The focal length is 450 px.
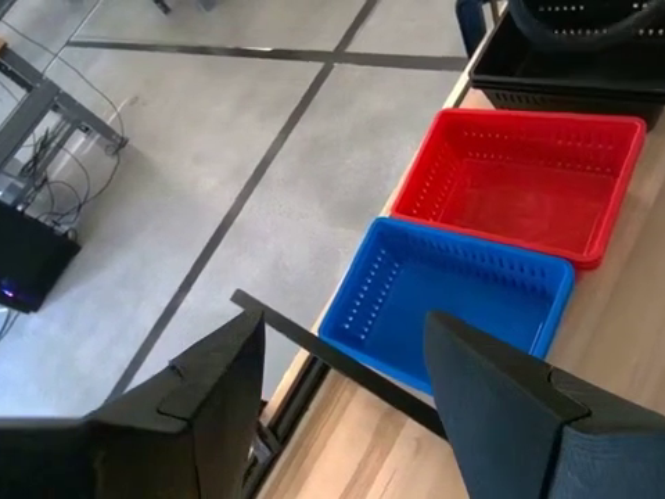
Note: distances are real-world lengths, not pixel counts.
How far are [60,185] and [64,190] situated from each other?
118 millimetres

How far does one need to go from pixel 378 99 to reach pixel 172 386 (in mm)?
2128

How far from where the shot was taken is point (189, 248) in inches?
86.06

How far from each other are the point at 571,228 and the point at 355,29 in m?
2.347

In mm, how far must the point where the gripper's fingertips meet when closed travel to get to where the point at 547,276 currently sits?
251

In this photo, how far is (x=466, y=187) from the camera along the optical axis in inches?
17.10

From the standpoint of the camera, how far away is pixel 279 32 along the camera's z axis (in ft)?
9.159

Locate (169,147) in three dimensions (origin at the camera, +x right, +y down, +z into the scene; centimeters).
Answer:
(-101.8, -63.5, 275.5)

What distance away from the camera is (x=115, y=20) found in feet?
14.315

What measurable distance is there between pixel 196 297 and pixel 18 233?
1.389 metres

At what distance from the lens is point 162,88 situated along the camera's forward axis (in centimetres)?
320.2

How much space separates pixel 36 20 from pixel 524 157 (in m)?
5.314

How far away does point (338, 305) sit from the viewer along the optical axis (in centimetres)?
36.6

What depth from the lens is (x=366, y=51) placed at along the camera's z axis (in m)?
2.269

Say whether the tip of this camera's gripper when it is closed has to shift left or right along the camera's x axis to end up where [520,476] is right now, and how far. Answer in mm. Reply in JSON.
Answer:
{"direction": "right", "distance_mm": 24}

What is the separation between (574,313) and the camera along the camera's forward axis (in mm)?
355

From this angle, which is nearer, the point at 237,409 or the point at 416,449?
the point at 237,409

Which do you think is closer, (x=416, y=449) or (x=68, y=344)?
(x=416, y=449)

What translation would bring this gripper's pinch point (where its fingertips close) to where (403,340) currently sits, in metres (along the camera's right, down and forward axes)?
(0.056, 0.058, 0.277)

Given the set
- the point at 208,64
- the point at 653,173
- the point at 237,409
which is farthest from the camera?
the point at 208,64

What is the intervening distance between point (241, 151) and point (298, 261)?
861 millimetres

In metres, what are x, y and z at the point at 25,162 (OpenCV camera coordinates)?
(-2.202, -0.622, 3.098)

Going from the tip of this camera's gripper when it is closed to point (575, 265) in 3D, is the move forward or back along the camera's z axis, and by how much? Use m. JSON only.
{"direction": "forward", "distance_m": 0.188}

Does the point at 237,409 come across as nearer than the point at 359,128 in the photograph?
Yes

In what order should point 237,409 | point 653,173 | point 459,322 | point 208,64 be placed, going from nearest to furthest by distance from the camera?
point 237,409 → point 459,322 → point 653,173 → point 208,64

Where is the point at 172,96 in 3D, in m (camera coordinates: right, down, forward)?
(-1.116, -1.066, 3.073)

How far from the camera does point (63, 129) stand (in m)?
3.203
